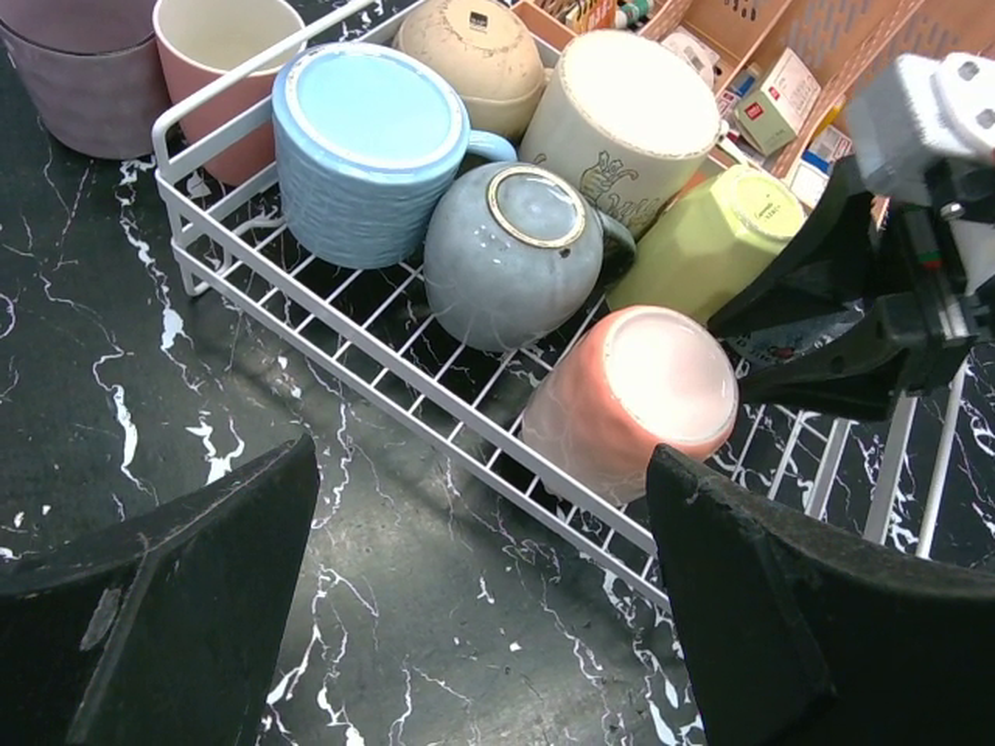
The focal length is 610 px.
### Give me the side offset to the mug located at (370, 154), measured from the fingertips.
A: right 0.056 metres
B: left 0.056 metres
B

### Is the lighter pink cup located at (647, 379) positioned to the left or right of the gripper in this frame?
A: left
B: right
B

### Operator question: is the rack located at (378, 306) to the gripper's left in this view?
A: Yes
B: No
A

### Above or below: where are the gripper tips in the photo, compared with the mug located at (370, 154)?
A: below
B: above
A

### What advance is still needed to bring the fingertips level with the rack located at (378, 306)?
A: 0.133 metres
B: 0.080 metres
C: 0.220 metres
C

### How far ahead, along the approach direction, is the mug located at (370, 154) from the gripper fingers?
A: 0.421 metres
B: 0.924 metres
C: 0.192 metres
C

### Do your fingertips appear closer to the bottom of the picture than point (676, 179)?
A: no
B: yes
B

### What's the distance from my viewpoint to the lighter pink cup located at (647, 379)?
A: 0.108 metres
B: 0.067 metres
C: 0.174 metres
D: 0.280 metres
D

